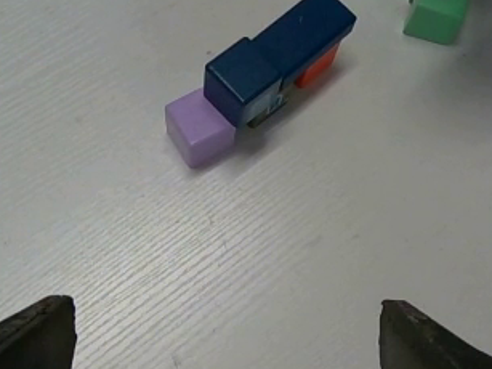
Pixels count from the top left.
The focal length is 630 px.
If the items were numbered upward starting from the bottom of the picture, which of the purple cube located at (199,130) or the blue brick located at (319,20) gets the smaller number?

the purple cube

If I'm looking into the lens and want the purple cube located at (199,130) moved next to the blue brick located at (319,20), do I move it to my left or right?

left

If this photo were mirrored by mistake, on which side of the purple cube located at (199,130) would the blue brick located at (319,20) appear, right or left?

left

